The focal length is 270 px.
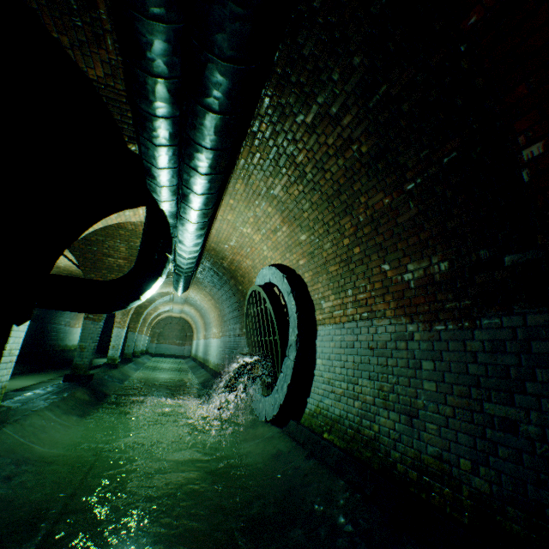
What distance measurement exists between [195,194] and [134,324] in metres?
16.7

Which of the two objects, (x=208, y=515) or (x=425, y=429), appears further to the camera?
(x=208, y=515)

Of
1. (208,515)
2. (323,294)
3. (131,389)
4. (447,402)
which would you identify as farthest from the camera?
(131,389)

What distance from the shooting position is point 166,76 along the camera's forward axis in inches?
102

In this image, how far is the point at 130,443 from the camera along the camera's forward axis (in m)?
5.11

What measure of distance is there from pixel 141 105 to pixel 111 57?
0.75 meters

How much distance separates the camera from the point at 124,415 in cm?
675

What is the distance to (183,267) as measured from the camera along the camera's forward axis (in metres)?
7.59

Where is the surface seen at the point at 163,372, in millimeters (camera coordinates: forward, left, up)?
(17422, 7050, -6234)

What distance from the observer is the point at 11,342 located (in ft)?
13.4

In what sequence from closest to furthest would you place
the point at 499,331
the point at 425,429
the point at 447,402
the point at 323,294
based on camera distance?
1. the point at 499,331
2. the point at 447,402
3. the point at 425,429
4. the point at 323,294

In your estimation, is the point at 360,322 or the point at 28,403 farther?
the point at 28,403

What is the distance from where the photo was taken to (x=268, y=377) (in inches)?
241

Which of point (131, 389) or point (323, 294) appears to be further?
point (131, 389)

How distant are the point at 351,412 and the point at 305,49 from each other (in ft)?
13.8

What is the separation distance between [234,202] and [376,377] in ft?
13.9

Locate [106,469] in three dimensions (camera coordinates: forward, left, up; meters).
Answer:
(4.00, 2.45, -2.85)

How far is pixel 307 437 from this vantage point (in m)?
4.32

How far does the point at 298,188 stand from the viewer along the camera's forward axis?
4387mm

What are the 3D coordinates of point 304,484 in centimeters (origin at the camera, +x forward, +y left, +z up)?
(344, -37, -262)

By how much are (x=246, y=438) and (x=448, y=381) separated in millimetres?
4120

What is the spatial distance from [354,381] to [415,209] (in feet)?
7.44

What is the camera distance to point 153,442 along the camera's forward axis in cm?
527
